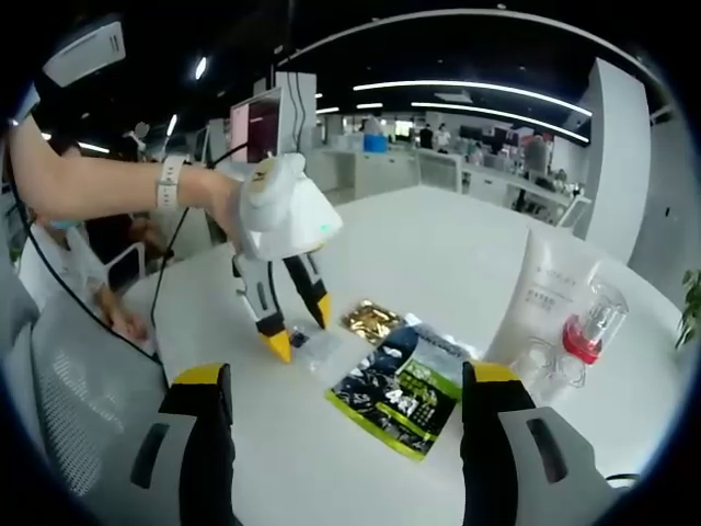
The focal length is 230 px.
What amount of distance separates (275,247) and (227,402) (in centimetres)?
11.2

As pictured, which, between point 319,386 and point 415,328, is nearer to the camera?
point 319,386

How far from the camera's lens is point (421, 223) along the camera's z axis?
61.8cm

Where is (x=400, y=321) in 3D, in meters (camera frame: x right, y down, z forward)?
(0.072, 0.077, 0.300)

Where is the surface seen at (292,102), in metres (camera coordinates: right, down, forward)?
(-1.013, -3.044, 3.531)

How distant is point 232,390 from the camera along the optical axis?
0.672 feet

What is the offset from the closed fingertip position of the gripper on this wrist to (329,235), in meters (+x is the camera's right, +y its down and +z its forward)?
(-0.025, -0.077, 0.048)

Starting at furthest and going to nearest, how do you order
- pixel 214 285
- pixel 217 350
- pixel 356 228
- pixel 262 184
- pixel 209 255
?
1. pixel 356 228
2. pixel 209 255
3. pixel 214 285
4. pixel 217 350
5. pixel 262 184

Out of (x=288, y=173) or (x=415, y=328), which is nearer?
(x=288, y=173)

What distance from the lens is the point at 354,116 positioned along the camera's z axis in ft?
14.007

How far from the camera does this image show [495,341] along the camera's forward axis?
15.3 centimetres

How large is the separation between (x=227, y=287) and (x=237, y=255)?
0.216 metres

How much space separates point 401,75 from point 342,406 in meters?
5.221

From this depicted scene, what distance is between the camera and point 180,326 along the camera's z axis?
27.9cm

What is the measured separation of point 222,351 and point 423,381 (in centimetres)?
24.2

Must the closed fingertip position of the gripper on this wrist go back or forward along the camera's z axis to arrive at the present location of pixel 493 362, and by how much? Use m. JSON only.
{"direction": "forward", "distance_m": 0.025}

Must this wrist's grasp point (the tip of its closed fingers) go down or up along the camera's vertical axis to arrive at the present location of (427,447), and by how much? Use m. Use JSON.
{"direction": "down", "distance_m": 0.110}

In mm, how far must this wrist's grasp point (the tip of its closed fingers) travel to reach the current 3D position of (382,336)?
159

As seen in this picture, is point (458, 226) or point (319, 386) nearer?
point (319, 386)

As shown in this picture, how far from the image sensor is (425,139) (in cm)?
397.8

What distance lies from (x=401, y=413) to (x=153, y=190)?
1.030 feet

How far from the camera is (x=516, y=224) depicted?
0.658 meters

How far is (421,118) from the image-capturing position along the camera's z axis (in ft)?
13.098

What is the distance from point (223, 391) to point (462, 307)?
332 millimetres

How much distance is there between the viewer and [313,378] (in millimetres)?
228

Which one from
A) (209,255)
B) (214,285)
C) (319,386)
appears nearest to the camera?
(319,386)

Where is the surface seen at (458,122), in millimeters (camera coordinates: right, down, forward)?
(2247, -2858, 3654)
